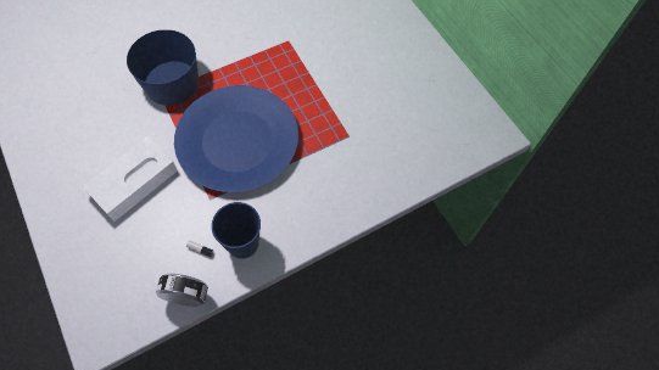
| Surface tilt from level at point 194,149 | 20° |
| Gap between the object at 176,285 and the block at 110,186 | 171 mm |
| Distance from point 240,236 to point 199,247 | 79 mm |
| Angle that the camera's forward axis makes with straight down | 26° |
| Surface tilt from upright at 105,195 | 90° |
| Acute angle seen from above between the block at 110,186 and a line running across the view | 46° |
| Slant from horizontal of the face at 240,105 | 18° |
